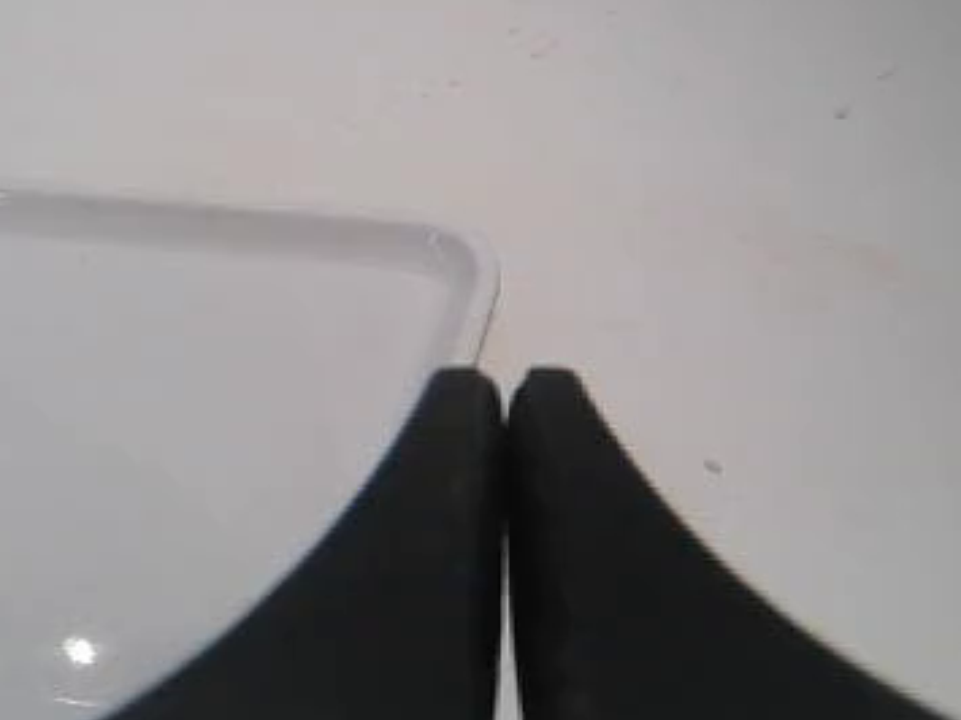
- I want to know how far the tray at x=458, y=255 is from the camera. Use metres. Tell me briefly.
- Around 0.424 meters.
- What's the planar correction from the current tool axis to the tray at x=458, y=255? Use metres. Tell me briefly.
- It's 0.006 meters to the left and 0.100 meters down.
